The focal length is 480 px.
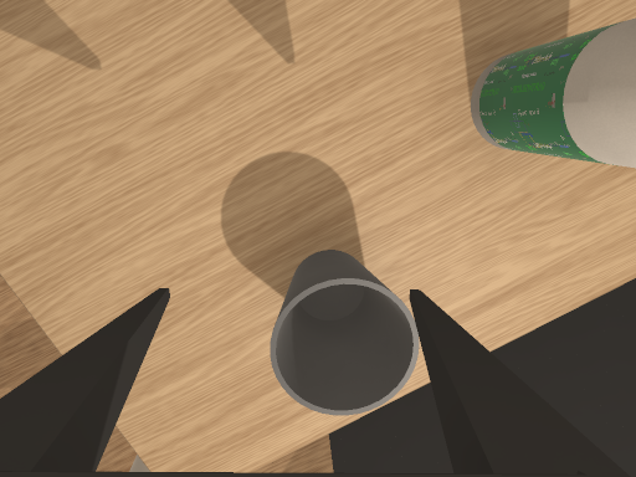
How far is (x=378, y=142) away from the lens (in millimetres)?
313

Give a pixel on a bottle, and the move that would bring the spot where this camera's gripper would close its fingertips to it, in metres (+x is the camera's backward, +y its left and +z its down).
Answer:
[564, 97], offset (-0.023, -0.115, -0.080)

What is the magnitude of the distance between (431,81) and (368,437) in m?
0.75

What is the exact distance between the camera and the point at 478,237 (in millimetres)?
332

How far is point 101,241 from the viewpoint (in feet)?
1.04

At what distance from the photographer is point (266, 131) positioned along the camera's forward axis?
30.7 centimetres

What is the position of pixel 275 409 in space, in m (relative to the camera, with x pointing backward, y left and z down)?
(-0.355, 0.031, 0.125)

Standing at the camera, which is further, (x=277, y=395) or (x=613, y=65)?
(x=277, y=395)

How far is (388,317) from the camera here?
284mm

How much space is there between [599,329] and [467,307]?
0.64 metres

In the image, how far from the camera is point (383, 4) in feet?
0.96

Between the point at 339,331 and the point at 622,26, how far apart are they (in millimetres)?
223

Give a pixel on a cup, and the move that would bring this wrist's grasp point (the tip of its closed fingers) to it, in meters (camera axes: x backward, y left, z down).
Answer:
(342, 337), offset (-0.135, -0.026, 0.044)

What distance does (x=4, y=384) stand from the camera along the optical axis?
1.00 metres

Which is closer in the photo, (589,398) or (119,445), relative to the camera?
(589,398)

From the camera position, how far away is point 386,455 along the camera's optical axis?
32.70 inches

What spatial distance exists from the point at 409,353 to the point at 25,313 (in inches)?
37.89

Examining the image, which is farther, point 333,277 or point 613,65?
point 333,277

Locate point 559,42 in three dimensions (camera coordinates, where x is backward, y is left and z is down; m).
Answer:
(-0.232, -0.116, -0.094)
